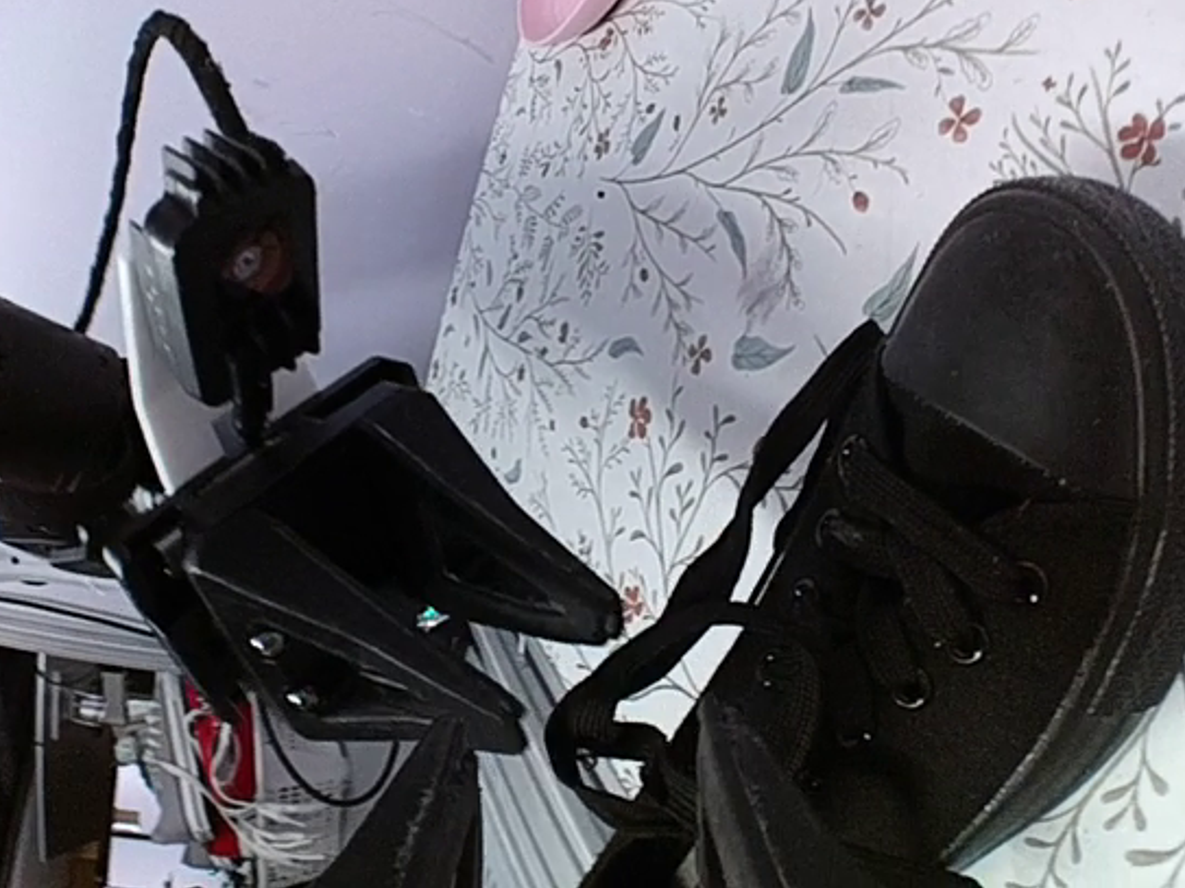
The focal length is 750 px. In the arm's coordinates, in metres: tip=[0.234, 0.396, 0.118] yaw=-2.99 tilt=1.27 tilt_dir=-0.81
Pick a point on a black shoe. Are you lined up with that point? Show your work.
Black shoe: at (978, 601)
Going straight down, the gripper lands at: (912, 704)
Offset right in the image ~ 0.019 m
Offset up in the image ~ 0.017 m
Image right, in the arm's axes = (cos(yaw), sin(yaw)) = (cos(-2.99), sin(-2.99)) = (-0.989, -0.151)
Image up, in the arm's axes = (-sin(yaw), cos(yaw)) = (0.151, -0.989)
Move = offset right * image right + offset up * image up = 0.019 * (-0.989, -0.151) + 0.017 * (0.151, -0.989) = (-0.016, -0.020) m
New position = tip + move = (0.234, 0.396) + (-0.016, -0.020) = (0.218, 0.376) m
Length of the move = sqrt((-0.016)**2 + (-0.020)**2) = 0.026 m
Lined up (within 0.02 m)? 0.026 >= 0.02, so no
